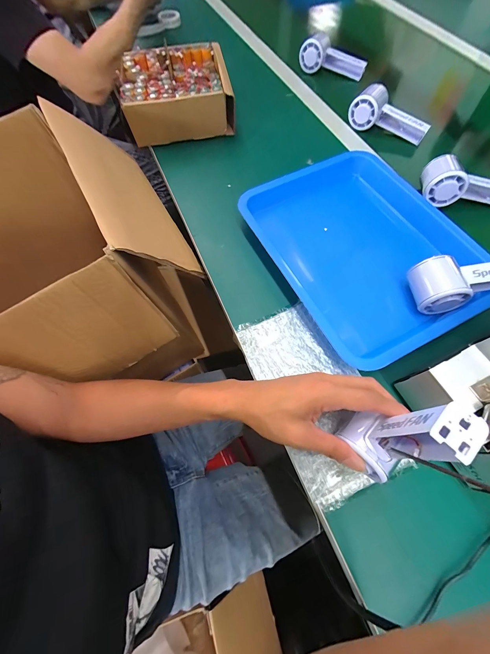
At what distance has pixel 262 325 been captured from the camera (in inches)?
14.04

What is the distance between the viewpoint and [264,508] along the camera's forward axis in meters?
0.457

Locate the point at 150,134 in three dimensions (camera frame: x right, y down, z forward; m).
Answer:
(-0.184, -0.374, 0.507)

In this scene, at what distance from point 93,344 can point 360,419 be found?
34.2 cm

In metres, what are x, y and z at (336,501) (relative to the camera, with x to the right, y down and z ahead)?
(0.096, 0.184, 0.275)

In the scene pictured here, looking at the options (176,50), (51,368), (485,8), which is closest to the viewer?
(51,368)

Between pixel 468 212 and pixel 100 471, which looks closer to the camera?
pixel 100 471

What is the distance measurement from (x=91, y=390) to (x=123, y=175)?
489 millimetres

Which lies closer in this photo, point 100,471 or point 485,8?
point 100,471

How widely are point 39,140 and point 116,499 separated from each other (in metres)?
0.585

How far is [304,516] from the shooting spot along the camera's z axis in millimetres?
494

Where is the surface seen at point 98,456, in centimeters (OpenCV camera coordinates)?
(-19.8, 17.5, 35.3)

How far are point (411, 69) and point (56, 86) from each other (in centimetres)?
146.2

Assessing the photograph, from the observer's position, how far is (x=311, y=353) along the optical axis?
0.341 metres

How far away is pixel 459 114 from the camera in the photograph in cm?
79.4

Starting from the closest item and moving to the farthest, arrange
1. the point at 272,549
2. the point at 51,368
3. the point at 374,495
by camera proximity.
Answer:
the point at 374,495 → the point at 51,368 → the point at 272,549

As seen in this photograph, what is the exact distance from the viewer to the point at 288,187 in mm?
442

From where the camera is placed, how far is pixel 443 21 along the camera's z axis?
3.343 feet

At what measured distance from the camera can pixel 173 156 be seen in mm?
569

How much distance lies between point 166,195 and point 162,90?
1.736ft

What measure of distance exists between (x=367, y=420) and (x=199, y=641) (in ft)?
3.257

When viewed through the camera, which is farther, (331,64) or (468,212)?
(331,64)

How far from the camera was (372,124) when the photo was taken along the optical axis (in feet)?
1.765
